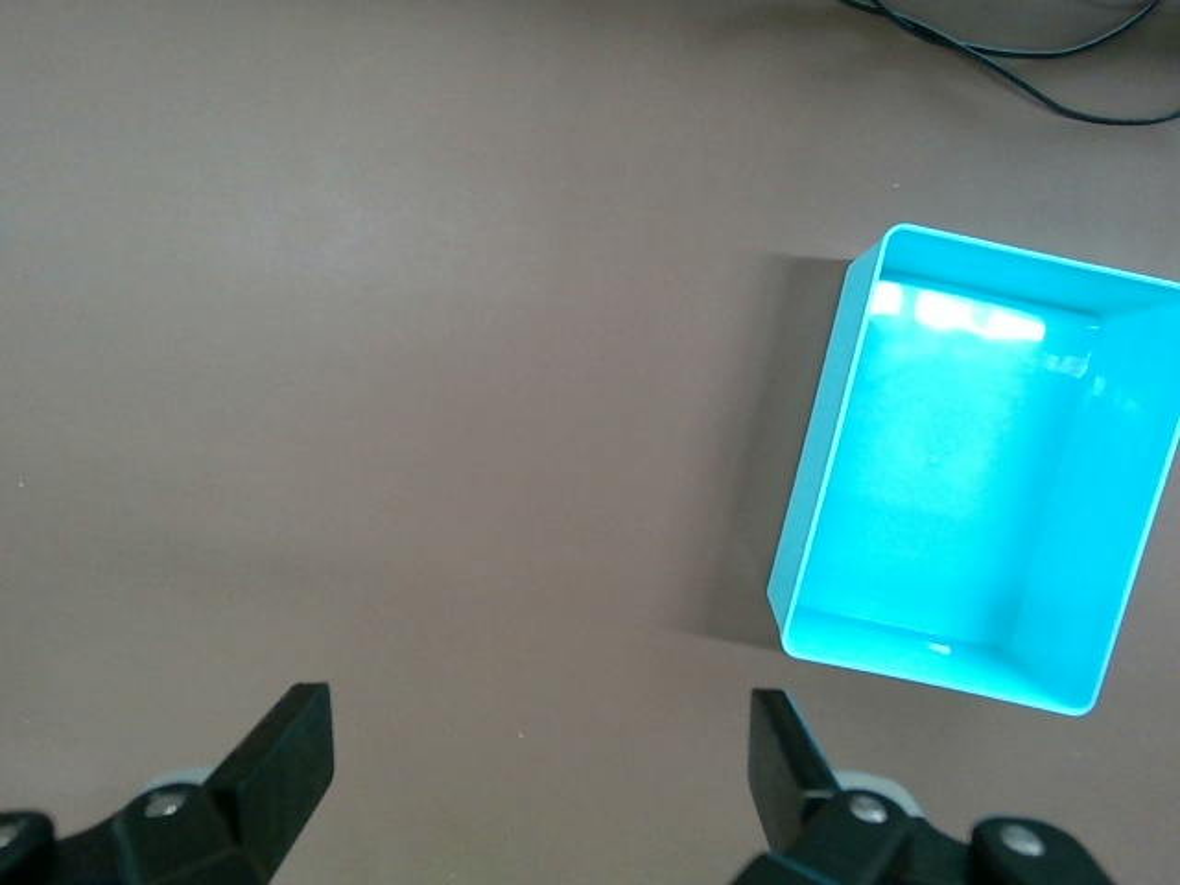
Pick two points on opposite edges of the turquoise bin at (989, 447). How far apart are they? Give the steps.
Physical size ~ 31.8 cm
Edges: (930, 682), (1037, 253)
Size in pixels = sqrt((1037 - 930)**2 + (682 - 253)**2) = 442 px
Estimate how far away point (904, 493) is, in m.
0.611
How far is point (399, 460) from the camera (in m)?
0.623
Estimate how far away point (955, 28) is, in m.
0.573
